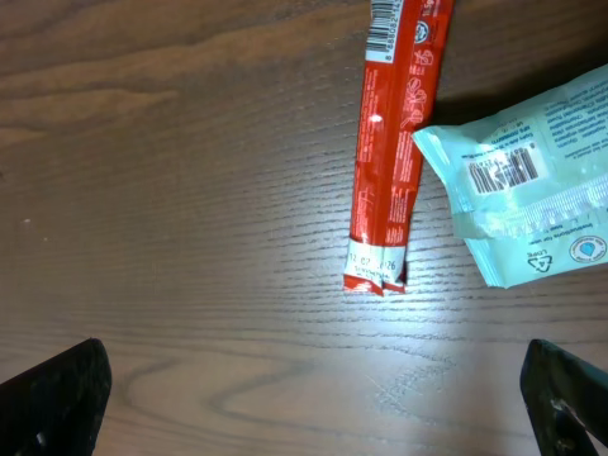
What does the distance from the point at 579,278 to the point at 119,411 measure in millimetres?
371

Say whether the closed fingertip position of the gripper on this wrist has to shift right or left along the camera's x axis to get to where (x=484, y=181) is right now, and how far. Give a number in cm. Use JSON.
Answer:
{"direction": "right", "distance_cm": 7.0}

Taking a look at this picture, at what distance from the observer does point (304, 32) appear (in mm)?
179

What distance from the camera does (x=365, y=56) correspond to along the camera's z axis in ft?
0.577

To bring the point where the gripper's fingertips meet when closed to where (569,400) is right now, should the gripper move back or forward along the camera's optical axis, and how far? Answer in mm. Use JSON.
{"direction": "back", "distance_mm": 21}

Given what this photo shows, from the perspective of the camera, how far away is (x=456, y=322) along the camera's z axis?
0.219 m

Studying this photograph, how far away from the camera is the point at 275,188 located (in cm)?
21.9

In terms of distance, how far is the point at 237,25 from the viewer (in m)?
0.188

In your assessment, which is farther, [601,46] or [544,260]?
[544,260]

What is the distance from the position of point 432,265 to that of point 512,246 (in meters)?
0.045

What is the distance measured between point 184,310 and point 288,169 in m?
0.134

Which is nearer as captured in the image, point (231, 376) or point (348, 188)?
point (348, 188)

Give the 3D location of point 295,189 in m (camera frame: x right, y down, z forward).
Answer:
(-0.004, -0.020, 0.215)

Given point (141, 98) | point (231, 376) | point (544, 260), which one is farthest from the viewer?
point (231, 376)

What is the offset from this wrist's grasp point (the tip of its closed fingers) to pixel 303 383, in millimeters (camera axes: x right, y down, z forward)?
(-2, 70, 181)

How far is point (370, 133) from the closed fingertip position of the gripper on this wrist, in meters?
0.116

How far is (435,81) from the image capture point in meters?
0.164

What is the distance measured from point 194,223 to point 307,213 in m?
0.073

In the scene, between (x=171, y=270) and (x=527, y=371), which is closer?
(x=527, y=371)

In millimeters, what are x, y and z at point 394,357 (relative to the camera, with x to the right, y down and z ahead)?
(54, 77, 243)

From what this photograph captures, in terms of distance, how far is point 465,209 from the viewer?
0.570 feet

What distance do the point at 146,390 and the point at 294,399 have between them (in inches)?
5.34

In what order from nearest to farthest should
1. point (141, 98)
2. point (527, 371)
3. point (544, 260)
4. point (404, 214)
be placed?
1. point (527, 371)
2. point (544, 260)
3. point (404, 214)
4. point (141, 98)

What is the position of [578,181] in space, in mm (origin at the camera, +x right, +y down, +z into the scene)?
(101, -17, 149)

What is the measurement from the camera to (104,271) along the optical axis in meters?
0.292

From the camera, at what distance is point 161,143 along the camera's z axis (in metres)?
0.229

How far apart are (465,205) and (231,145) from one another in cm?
12.0
